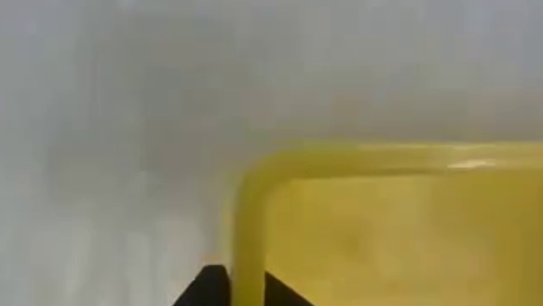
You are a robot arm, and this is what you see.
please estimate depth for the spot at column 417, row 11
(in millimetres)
175 millimetres

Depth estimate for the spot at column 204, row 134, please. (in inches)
6.8 inches

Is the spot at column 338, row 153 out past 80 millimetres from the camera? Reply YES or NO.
YES

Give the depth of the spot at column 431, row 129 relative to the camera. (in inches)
7.1 inches

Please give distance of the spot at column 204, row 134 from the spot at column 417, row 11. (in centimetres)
7.3 centimetres

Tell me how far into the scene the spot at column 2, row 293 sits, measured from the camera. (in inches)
6.8 inches

